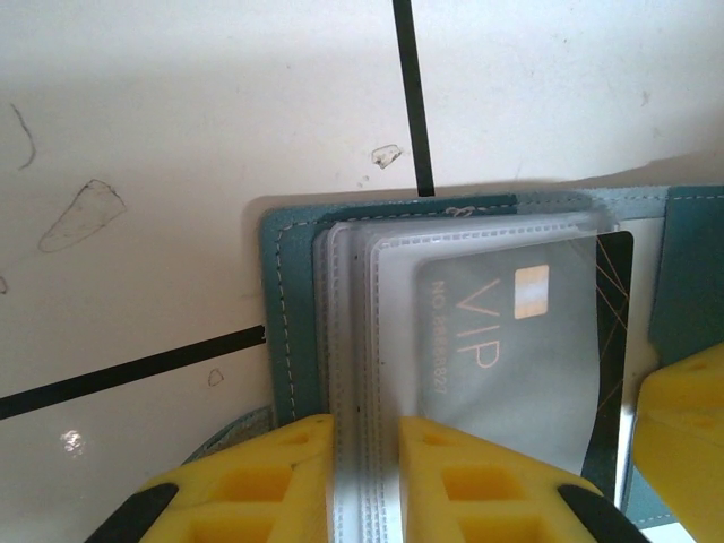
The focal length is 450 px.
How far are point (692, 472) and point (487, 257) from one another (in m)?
0.064

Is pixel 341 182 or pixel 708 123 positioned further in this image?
pixel 708 123

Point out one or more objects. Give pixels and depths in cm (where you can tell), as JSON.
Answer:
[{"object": "clear sleeves", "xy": [345, 328]}, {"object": "grey VIP card", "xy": [509, 339], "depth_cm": 9.7}]

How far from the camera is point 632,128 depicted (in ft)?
0.369

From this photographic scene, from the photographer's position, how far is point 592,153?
11.0cm

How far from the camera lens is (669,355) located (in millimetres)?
122

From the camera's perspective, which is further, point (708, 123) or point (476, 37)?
point (708, 123)

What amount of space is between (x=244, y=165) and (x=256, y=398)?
47 mm

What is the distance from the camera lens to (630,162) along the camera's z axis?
0.375 feet

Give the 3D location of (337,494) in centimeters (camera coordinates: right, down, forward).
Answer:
(-0.5, 4.7, 9.6)

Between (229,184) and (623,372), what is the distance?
101 millimetres

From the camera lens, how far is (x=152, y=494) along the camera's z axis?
6.1 cm

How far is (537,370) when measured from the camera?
0.100 m

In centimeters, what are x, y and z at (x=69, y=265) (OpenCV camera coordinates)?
(-5.0, -0.2, 7.7)

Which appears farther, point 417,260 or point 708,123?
point 708,123

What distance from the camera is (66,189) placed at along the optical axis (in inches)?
2.92

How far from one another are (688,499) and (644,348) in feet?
0.123

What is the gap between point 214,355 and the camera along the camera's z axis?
0.088 metres
